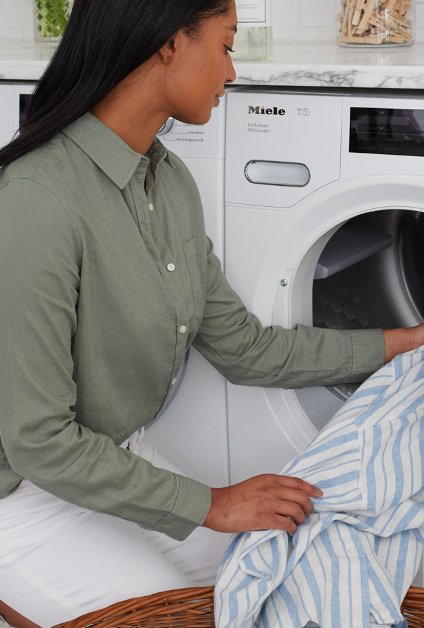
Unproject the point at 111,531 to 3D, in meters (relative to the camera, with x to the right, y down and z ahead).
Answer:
(-0.14, 0.31, 1.68)

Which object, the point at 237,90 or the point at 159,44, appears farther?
the point at 237,90

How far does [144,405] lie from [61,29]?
47.4 inches

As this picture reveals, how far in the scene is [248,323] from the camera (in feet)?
5.85

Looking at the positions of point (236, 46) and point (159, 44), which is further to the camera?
point (236, 46)

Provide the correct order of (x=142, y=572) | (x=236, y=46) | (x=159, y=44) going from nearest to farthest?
(x=159, y=44)
(x=142, y=572)
(x=236, y=46)

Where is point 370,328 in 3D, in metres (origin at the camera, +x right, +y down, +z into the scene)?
(0.26, 0.02, 1.88)

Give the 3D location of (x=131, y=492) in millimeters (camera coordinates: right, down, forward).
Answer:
(-101, 224, 1479)

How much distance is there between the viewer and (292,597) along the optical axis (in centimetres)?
152

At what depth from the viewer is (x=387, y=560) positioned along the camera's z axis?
5.18ft

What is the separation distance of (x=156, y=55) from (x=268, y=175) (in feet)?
1.44

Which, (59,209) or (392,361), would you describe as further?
(392,361)

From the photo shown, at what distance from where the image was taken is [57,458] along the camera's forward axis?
1445 mm

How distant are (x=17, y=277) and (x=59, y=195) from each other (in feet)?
0.39

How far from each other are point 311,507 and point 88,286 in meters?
0.41

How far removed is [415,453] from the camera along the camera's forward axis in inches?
61.7

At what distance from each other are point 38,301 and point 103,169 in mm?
203

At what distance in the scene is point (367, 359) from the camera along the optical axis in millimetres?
1750

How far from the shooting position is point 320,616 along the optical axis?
1.49 m

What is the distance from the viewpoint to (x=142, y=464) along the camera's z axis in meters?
1.50

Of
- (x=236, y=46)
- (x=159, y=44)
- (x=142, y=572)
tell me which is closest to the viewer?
(x=159, y=44)

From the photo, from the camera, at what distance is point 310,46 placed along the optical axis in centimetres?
230

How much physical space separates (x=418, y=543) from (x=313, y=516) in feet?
0.53
